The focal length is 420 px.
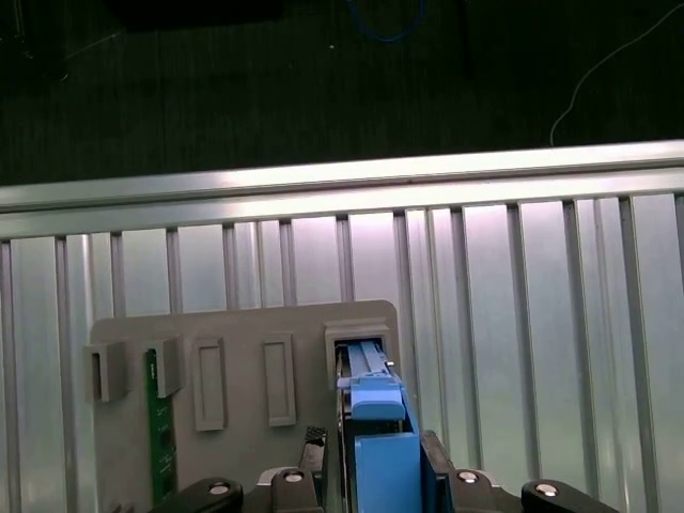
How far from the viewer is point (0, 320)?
288 mm

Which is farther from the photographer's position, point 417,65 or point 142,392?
point 417,65

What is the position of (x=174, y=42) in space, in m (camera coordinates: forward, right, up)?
(1.072, -0.429, 0.562)

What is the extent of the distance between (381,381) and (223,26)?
46.28 inches

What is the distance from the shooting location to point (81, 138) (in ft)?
3.48

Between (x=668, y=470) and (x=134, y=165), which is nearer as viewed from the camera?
(x=668, y=470)

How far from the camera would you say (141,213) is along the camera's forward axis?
0.29 meters

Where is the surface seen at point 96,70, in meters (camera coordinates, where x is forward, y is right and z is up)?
(1.065, -0.626, 0.488)

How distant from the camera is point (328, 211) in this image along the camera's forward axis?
11.52 inches

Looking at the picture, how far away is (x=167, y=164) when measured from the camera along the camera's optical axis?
41.53 inches

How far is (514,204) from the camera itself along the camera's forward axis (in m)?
0.30

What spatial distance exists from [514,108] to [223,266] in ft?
3.35

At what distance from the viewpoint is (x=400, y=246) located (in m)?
0.29

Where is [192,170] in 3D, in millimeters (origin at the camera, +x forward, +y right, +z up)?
(1060, -376, 229)

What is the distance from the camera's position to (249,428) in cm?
28.0

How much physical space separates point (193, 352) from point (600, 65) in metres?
1.25

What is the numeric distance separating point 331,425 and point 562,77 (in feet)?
3.77

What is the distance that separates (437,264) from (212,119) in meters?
0.94

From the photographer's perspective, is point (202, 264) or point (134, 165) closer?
point (202, 264)

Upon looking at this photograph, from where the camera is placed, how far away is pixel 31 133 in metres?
1.06

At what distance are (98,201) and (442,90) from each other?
97.9 cm
